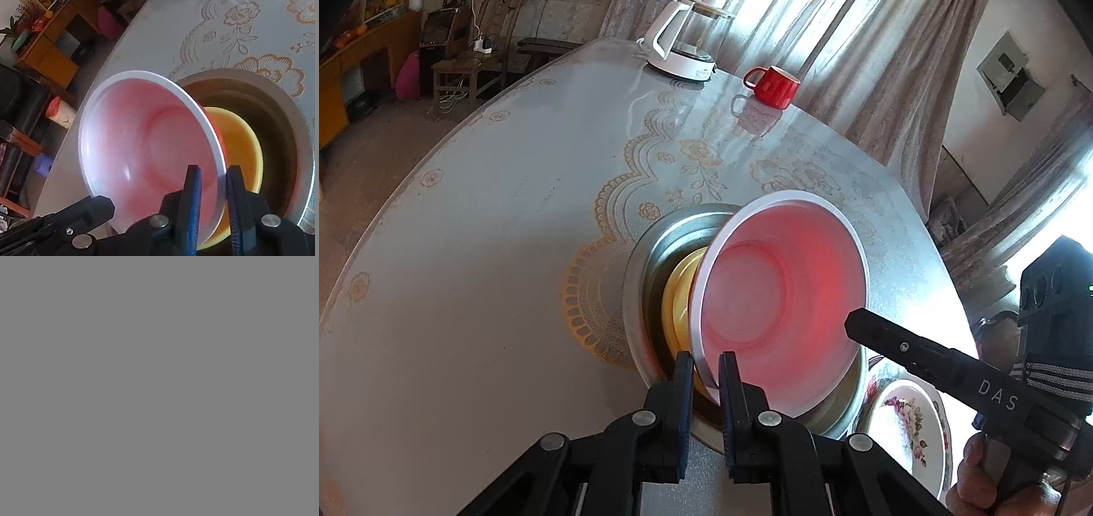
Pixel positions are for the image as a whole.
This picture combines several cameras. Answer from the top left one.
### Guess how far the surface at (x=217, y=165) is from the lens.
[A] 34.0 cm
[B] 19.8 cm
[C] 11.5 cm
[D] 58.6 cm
C

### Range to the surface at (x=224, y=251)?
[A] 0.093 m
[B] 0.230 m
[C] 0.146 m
C

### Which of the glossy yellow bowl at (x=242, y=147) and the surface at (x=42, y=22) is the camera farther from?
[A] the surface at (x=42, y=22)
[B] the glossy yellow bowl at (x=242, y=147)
A

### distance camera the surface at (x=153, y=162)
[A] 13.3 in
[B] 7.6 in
B

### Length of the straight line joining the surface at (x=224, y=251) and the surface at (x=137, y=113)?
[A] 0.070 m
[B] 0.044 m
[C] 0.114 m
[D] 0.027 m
C

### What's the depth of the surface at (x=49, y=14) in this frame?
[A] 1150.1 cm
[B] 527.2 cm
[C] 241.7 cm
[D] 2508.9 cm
C

